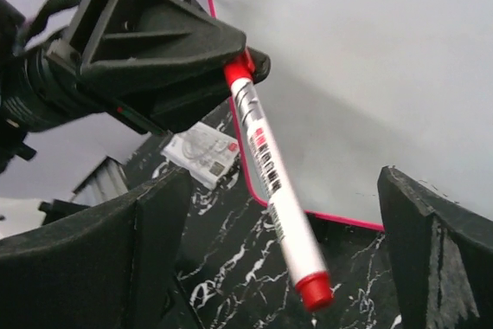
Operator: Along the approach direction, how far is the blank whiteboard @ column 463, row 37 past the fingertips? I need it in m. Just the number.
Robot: 0.124
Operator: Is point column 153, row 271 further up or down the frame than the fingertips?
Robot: Down
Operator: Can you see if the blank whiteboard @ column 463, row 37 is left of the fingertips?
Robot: No
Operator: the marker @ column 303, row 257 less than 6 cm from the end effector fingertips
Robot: Yes
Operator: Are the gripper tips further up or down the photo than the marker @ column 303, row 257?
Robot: Up
